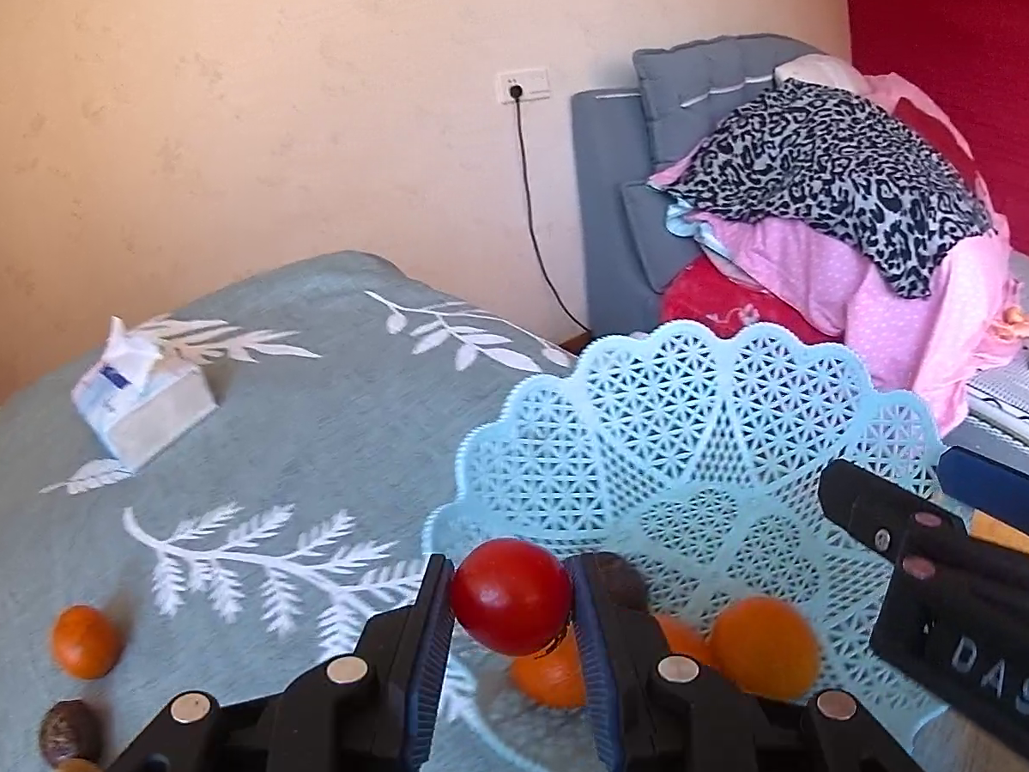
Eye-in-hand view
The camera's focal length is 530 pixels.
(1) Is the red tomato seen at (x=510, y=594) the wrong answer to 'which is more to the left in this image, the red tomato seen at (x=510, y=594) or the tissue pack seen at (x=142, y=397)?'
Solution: yes
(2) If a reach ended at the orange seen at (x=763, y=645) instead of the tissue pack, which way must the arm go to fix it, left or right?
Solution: left
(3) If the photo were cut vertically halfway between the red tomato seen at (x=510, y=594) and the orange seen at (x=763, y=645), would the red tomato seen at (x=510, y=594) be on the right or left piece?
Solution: left
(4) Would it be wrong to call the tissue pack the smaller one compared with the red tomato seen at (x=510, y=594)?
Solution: yes
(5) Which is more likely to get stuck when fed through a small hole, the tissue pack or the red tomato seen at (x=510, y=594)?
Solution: the tissue pack
